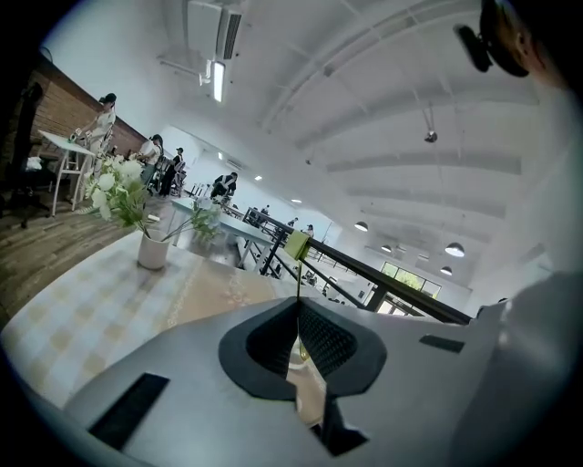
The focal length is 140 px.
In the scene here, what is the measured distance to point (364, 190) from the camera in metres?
4.345

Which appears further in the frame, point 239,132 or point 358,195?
point 358,195

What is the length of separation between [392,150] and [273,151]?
3.224 m

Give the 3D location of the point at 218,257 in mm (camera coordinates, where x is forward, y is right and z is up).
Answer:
(2096, -1235, -424)

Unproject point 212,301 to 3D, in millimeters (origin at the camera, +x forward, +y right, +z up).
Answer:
(320, -218, -189)

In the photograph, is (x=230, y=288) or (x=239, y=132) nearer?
(x=230, y=288)

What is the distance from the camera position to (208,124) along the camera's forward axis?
2847mm

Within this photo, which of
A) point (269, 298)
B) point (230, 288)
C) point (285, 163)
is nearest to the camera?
point (230, 288)

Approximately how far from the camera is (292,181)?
426.6 cm

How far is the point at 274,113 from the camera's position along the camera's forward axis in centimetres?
275.2

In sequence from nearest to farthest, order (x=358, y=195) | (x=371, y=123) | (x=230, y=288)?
(x=230, y=288) → (x=371, y=123) → (x=358, y=195)

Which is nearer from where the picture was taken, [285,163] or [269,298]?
[269,298]

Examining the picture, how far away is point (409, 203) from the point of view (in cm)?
358.0

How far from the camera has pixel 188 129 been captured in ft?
8.765

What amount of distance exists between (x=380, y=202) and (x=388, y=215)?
0.896m

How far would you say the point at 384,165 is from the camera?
2978 millimetres

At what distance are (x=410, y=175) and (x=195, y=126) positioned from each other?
19.195 feet

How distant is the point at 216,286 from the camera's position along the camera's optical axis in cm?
38.6

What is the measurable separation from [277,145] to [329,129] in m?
1.704

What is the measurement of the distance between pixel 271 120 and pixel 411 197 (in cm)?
459.2

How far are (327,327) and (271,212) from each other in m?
4.893

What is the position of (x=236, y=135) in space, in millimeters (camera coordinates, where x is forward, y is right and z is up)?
(3264, -1594, 2743)

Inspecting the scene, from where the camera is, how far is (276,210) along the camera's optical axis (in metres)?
4.857
